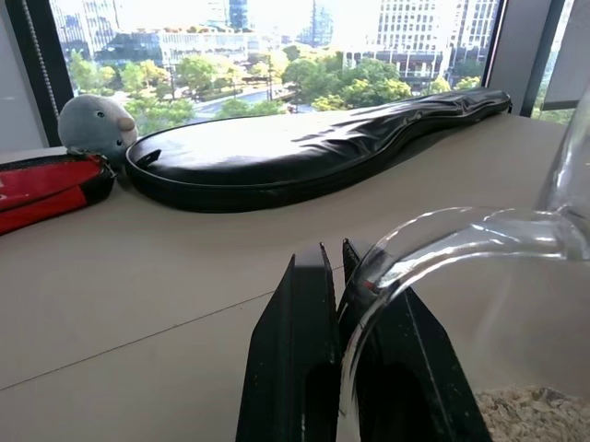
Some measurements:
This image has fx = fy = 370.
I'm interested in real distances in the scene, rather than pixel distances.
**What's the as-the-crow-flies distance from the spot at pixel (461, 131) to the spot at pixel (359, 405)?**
52.0 cm

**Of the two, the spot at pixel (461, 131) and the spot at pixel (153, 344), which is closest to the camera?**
the spot at pixel (153, 344)

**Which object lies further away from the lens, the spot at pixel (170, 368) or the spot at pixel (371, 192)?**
the spot at pixel (371, 192)

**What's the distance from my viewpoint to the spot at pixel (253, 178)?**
28.2 cm

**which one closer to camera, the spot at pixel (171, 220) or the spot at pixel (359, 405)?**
the spot at pixel (359, 405)

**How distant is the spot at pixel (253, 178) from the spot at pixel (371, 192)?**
10.2 cm

